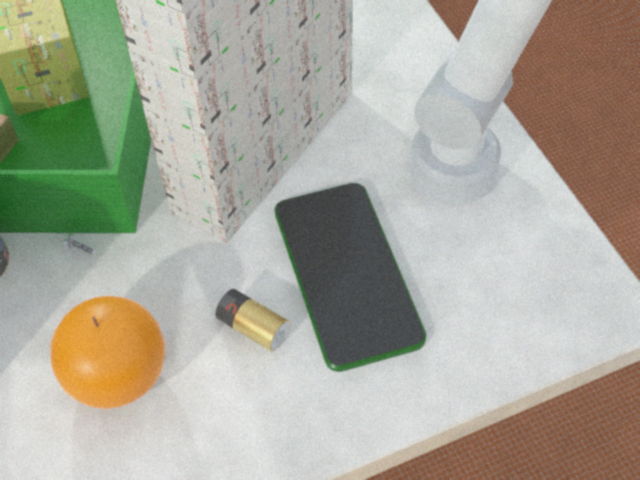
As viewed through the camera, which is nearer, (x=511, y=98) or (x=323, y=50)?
(x=323, y=50)

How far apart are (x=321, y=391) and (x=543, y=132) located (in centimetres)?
125.5

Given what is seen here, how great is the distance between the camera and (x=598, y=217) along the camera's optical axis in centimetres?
169.3

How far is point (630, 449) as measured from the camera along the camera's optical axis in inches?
56.72

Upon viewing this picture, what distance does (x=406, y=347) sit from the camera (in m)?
0.683

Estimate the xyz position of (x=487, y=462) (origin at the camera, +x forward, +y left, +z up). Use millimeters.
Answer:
(1434, -254, -337)

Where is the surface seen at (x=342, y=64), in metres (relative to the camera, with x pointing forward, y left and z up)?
(0.793, -0.019, 0.147)

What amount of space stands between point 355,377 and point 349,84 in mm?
276

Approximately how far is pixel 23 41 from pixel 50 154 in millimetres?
95

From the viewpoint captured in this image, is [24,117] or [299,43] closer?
[299,43]

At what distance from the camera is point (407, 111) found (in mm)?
826

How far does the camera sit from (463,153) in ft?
2.404

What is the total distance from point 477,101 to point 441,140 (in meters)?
0.048

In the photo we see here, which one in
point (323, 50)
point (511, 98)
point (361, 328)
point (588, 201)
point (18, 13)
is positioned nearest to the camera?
point (361, 328)

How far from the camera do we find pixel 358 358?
2.227 feet

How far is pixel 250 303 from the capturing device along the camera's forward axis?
0.688m

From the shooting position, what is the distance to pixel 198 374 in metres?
0.684
